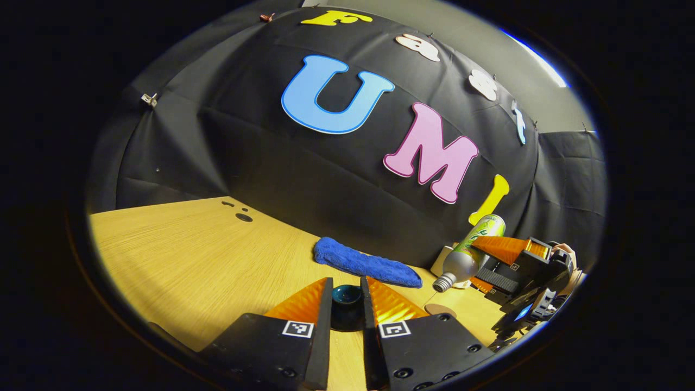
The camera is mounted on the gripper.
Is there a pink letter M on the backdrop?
Yes, a pink letter M is on the black backdrop.
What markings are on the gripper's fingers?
They have small square black-and-white markers on them.
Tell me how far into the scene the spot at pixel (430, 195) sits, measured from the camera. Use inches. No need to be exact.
23 in
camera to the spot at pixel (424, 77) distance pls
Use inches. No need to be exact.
19 in
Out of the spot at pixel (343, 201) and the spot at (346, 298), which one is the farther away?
the spot at pixel (343, 201)
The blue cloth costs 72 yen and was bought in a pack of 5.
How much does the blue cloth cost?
72 yen
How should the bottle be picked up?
Grip it gently around the middle of its body so it doesn't slip or get crushed.
